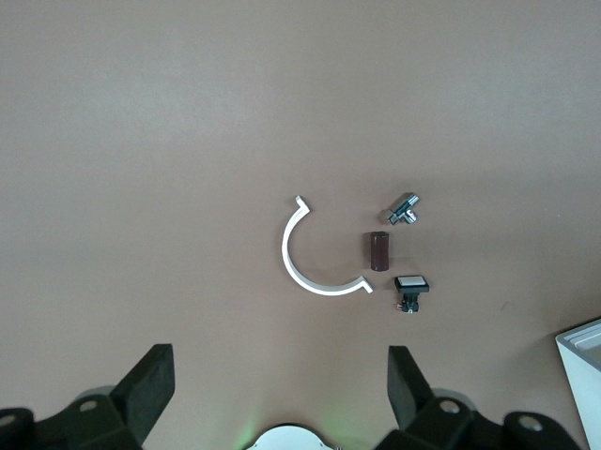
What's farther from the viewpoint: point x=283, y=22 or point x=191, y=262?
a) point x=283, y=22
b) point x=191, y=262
b)
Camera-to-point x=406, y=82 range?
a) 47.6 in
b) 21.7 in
b)
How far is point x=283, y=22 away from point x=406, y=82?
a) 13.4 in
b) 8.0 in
b)
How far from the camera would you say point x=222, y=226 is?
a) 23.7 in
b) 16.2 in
a)
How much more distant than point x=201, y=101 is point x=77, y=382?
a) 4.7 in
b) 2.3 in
a)
